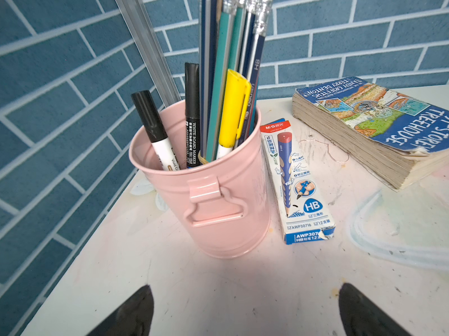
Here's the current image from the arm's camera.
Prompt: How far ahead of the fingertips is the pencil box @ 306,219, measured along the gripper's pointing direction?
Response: 3.4 inches from the fingertips.

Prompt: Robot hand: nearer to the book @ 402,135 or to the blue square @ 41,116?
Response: The book is nearest.

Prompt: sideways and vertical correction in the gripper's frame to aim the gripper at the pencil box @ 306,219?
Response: The gripper should go 2.4 inches right and 1.1 inches down.

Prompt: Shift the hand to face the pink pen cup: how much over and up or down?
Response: Adjust 0.7 inches left and 1.1 inches up.

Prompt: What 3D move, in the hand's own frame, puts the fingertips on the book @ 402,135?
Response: The TCP reaches the book @ 402,135 after a tool-frame translation of 6.9 inches right, 1.3 inches up and 5.8 inches forward.

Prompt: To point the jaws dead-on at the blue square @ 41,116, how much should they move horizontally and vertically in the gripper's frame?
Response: Go 10.1 inches left and 1.9 inches up.

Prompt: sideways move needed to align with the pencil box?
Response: 2.4 inches right or so.

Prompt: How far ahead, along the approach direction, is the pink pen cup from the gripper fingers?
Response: About 1.4 inches.

